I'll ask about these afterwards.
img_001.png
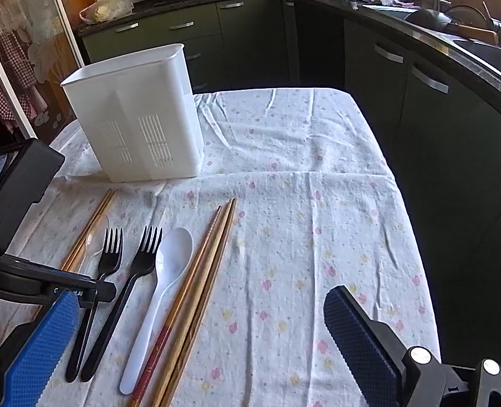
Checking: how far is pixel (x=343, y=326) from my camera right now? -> 9.8 cm
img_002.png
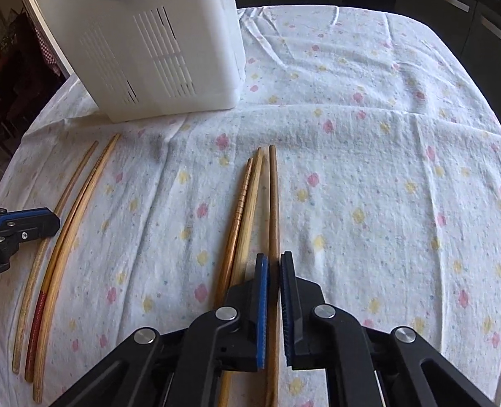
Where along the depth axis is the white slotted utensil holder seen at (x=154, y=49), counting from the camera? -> 14.6 cm
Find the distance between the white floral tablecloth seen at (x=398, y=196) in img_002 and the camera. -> 13.7 cm
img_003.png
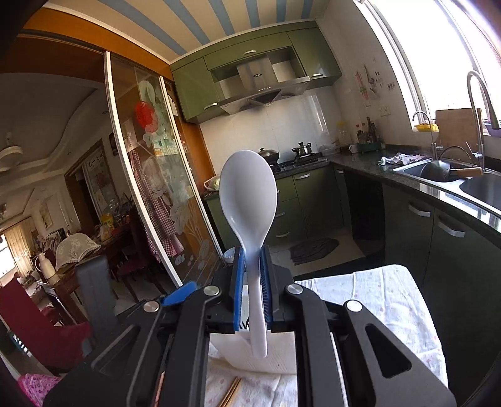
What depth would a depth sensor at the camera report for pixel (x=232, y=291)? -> 8.4 cm
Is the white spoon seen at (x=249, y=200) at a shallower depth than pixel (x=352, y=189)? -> yep
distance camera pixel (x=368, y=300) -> 32.0 cm
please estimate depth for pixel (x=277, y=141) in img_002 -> 17.0 cm
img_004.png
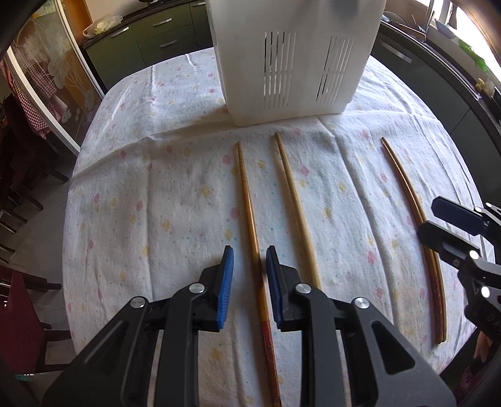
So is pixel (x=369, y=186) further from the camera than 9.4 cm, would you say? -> yep
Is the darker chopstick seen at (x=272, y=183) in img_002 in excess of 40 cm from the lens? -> nope
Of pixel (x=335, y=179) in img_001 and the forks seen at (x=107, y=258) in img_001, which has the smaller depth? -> the forks seen at (x=107, y=258) in img_001
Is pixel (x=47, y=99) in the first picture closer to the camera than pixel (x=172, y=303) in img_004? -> nope
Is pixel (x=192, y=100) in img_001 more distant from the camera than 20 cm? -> yep
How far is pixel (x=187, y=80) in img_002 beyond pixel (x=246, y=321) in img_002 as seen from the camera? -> 9.5 cm
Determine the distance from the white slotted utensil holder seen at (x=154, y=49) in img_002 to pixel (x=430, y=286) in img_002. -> 22.4 cm
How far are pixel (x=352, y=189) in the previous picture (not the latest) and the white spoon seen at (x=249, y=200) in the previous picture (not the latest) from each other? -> 140.7 cm
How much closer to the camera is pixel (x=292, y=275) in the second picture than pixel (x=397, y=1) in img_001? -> 81.5 cm
